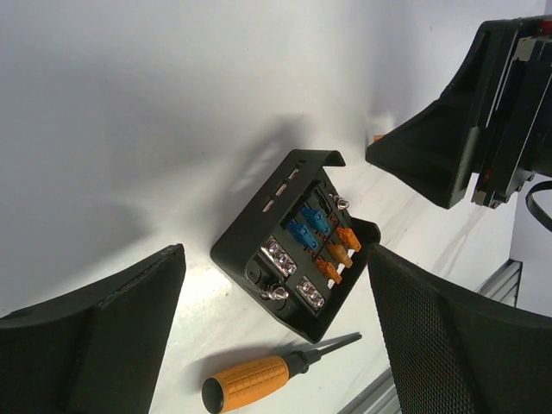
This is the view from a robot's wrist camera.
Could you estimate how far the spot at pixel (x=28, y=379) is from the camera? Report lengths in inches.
2.4 inches
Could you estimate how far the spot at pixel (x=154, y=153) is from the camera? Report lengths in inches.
6.1 inches
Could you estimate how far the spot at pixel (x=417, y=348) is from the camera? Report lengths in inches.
3.8 inches
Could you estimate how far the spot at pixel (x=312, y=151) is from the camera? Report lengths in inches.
7.7 inches
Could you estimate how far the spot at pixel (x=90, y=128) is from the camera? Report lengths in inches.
5.3 inches
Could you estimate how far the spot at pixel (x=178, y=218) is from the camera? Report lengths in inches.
6.6 inches
